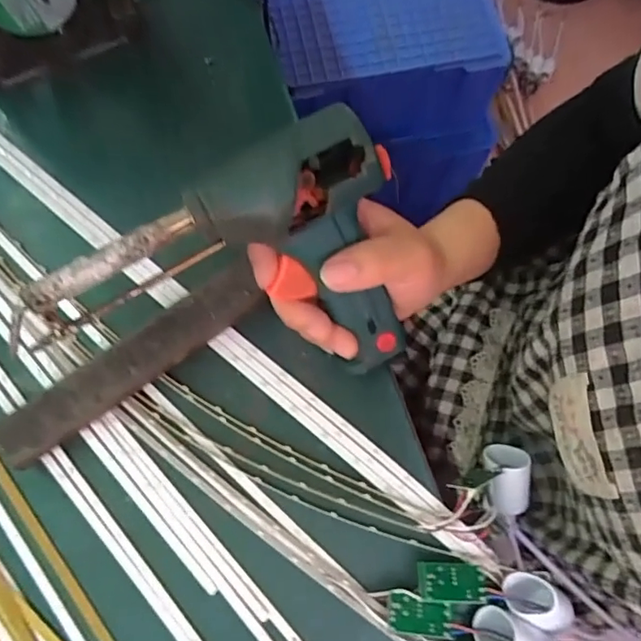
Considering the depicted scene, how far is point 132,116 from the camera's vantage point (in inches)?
18.53

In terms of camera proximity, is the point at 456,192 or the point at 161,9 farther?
the point at 456,192

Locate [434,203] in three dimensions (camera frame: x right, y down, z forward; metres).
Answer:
(0.224, -0.222, 1.099)

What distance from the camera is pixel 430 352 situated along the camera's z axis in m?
0.471

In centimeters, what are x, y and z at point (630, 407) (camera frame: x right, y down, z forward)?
(13.8, 4.0, 23.8)

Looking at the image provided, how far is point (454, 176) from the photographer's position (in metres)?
1.057

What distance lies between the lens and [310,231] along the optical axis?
0.867 ft

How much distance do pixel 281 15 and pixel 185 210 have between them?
2.287 feet

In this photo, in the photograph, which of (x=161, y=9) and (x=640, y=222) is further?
(x=161, y=9)

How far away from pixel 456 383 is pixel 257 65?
0.321 meters

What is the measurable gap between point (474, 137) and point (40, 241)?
0.817 metres

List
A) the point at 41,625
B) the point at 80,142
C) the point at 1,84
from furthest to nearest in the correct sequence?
1. the point at 80,142
2. the point at 1,84
3. the point at 41,625

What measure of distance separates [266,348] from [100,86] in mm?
260

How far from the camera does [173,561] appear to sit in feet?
0.992

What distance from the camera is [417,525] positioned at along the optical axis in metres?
0.302

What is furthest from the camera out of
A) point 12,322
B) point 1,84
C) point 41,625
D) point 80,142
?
point 80,142

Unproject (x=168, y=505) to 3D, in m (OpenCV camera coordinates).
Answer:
(-0.092, 0.114, 0.310)

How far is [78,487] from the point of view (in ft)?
1.018

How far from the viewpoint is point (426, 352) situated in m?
0.470

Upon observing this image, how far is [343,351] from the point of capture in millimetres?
297

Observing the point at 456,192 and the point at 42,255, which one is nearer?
the point at 42,255

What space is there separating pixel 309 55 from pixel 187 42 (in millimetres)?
405

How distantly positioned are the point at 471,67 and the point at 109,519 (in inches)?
30.96
